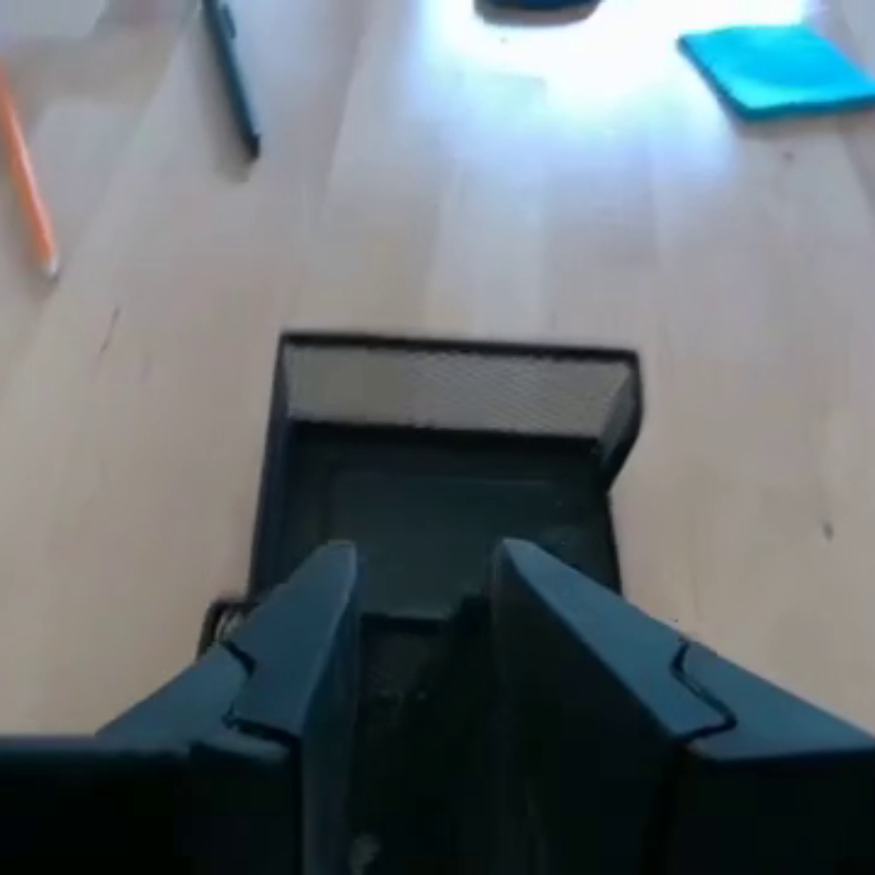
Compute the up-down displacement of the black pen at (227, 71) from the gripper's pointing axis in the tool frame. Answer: up 9.7 cm
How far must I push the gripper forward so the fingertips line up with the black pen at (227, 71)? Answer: ~32.9 cm
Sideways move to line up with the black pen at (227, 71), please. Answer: left 6.4 cm
